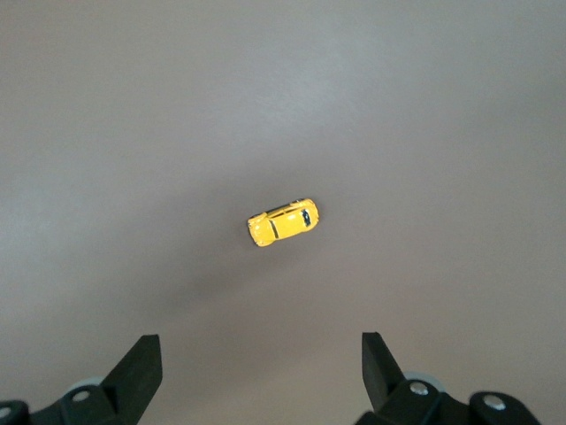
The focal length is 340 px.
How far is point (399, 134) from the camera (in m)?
0.510
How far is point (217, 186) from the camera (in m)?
0.515
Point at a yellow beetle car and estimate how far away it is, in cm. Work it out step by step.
Location: (287, 220)
Edge pixels: (250, 234), (317, 210)
Size in the image = √((317 − 250)² + (234 − 210)²) = 71 px
Real size ≈ 10.5 cm
Depth = focal length × real size ÷ size in the image = 340 × 10.5 ÷ 71 = 50.3 cm
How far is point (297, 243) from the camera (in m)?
0.542
